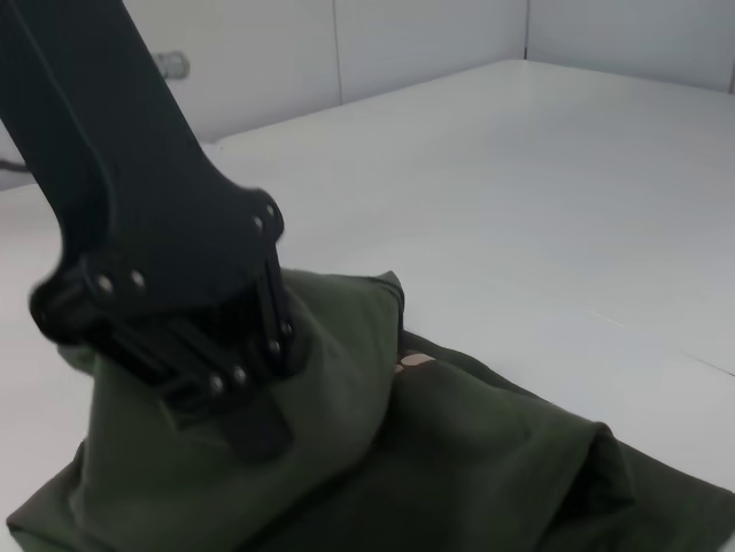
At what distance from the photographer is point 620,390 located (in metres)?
0.425

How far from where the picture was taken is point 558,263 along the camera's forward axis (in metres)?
0.572

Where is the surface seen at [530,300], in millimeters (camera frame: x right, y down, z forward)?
(117, 17, 524)

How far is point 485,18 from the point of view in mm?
1167

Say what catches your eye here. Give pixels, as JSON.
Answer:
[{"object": "shirt", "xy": [482, 472]}]

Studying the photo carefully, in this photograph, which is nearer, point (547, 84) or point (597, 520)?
point (597, 520)

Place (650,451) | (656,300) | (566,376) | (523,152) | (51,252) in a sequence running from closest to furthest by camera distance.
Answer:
(650,451) < (566,376) < (656,300) < (51,252) < (523,152)

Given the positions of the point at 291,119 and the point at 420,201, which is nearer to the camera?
the point at 420,201

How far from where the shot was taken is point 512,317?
0.505m

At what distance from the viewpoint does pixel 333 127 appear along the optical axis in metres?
0.957

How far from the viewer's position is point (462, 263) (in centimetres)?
58.3

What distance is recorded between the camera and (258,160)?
853 millimetres

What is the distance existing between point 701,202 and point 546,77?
1.722 ft

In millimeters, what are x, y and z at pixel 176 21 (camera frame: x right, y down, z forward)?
(-244, -317, 866)

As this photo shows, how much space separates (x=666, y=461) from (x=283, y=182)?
526 millimetres

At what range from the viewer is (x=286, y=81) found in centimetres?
99.1

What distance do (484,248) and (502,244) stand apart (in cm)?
1.9

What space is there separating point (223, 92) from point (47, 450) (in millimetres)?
634
